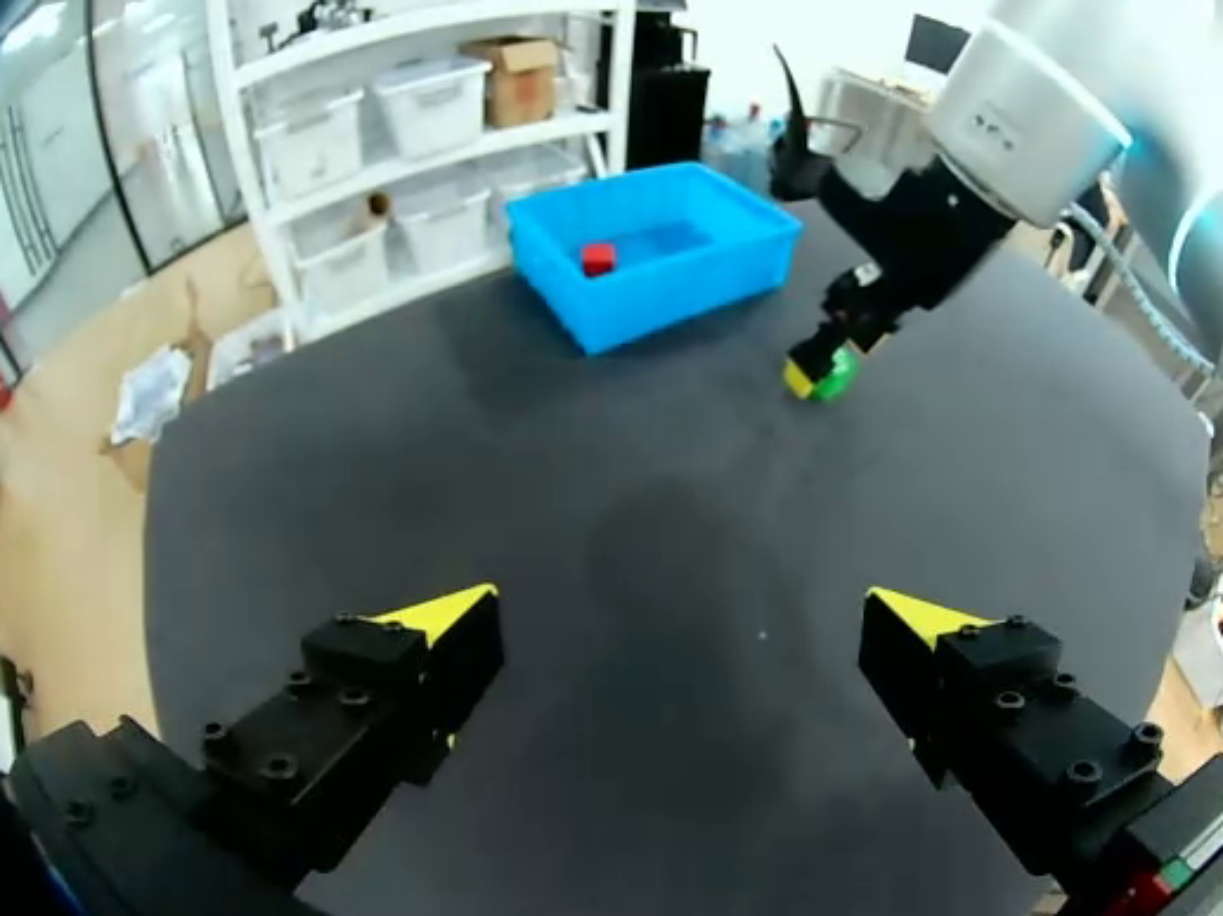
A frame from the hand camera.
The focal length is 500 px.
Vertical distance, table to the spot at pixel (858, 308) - 113 millimetres.
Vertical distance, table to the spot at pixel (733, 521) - 0 millimetres.
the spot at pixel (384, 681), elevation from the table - 182 millimetres.
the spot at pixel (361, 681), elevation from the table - 181 millimetres.
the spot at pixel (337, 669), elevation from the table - 181 millimetres.
